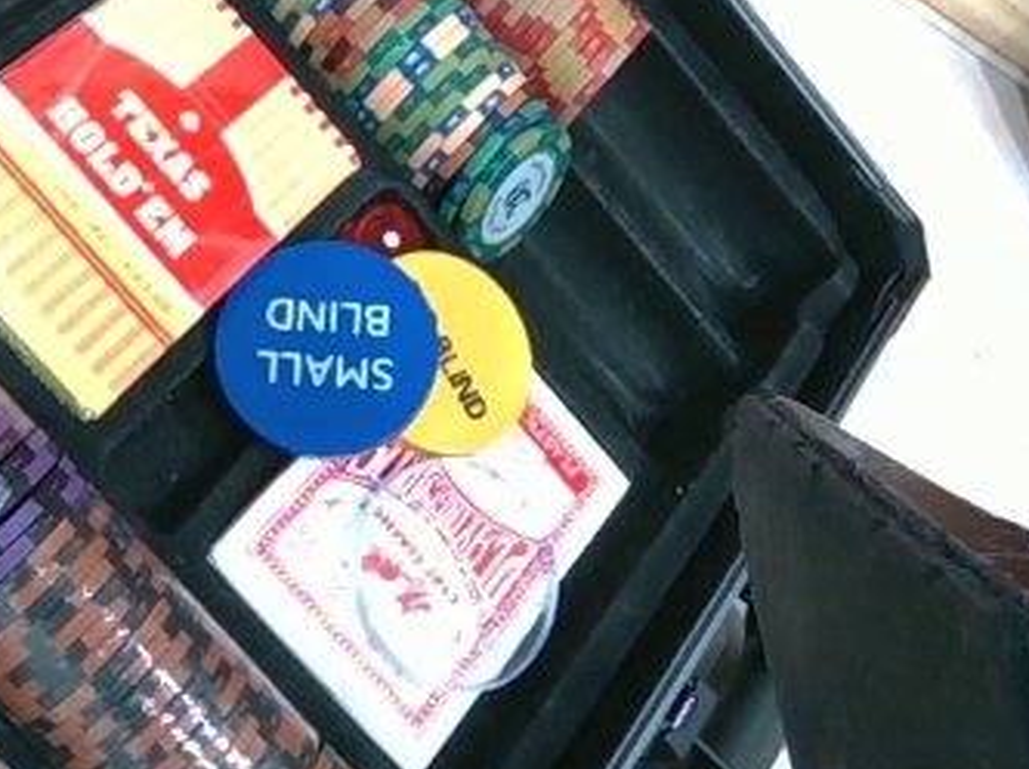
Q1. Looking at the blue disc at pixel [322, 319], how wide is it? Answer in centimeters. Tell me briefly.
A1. The breadth of the blue disc at pixel [322, 319] is about 4.7 centimeters.

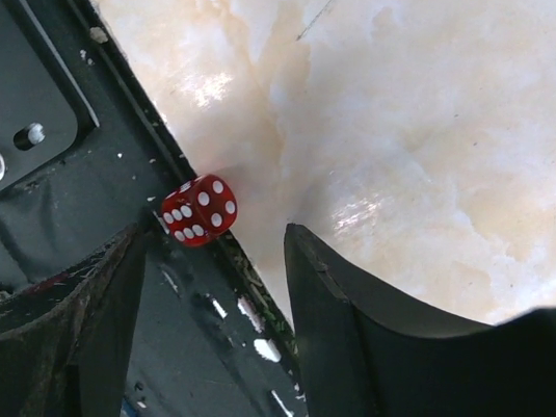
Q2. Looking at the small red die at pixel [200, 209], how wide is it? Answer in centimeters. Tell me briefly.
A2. The breadth of the small red die at pixel [200, 209] is about 2.3 centimeters.

